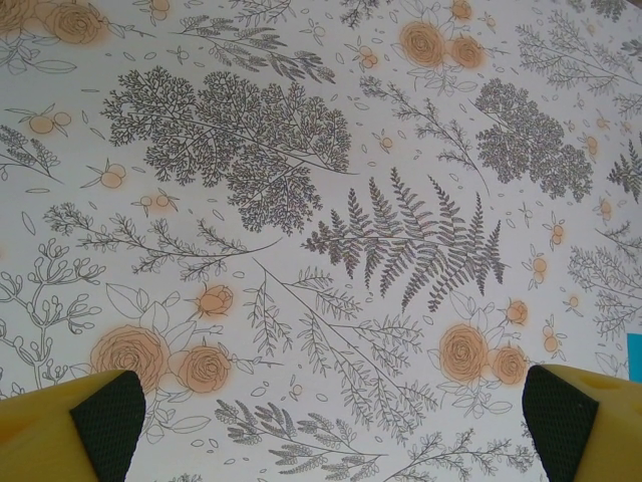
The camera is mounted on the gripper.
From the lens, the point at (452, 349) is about 27.5 cm away.
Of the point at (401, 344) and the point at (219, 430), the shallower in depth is the point at (219, 430).
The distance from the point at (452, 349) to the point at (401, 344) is 4.0 cm.
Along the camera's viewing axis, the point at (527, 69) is 33.8 cm out.
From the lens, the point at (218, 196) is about 24.4 cm away.
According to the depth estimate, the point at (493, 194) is 30.6 cm from the camera.
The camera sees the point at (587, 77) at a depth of 35.9 cm.
